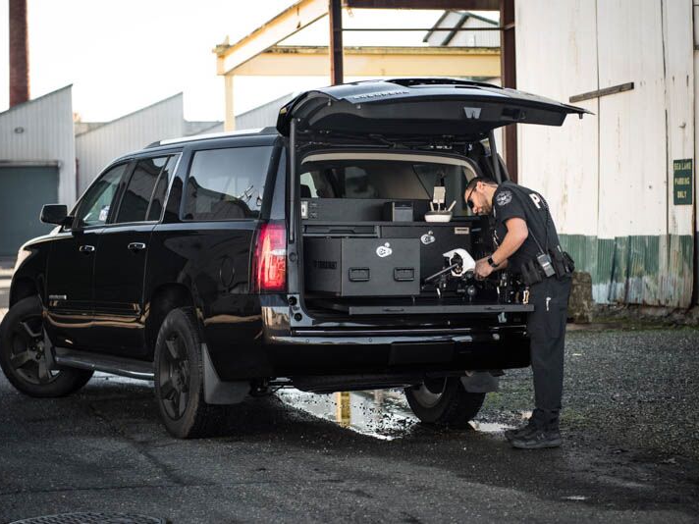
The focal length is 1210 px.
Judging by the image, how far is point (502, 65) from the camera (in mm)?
19849

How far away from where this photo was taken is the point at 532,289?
7.27m

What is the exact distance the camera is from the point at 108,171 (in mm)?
9056

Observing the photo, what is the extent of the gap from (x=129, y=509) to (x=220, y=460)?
1278 mm

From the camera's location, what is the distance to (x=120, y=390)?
10.1 meters

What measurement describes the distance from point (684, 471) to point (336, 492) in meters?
1.93

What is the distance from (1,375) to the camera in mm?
11037

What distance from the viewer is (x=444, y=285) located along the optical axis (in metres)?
7.44

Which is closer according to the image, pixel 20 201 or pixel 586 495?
pixel 586 495

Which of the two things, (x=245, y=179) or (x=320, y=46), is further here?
(x=320, y=46)

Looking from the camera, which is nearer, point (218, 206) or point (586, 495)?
point (586, 495)

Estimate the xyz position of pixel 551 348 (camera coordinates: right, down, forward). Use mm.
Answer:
(1200, 517, 7205)

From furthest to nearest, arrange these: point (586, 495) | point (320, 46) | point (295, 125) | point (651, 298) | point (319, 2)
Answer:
point (320, 46)
point (319, 2)
point (651, 298)
point (295, 125)
point (586, 495)

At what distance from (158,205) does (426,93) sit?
219 centimetres

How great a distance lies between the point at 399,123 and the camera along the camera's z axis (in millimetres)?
7440

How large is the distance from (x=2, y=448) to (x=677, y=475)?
3897mm

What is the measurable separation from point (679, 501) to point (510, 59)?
48.4 ft

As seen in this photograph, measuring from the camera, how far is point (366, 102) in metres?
6.67

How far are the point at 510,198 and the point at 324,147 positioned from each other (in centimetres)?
116

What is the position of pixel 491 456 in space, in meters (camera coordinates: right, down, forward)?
(0.81, 1.12, 6.94)

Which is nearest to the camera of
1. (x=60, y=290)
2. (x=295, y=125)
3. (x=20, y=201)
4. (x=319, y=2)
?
(x=295, y=125)

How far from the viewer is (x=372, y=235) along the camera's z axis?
23.7ft

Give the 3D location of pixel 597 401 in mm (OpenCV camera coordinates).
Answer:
(1825, 1030, 8921)
